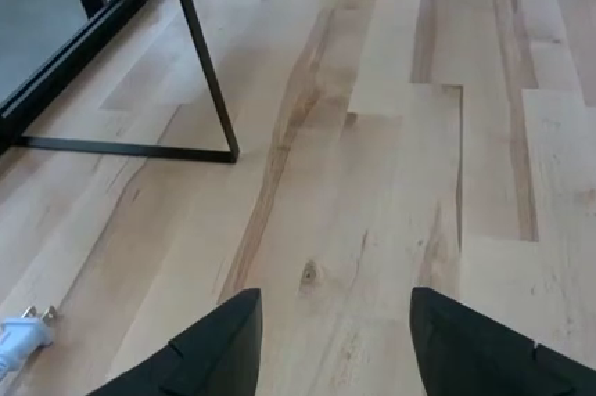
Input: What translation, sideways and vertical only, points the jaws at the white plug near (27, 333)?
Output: 6.0 inches to the left; 3.0 inches down
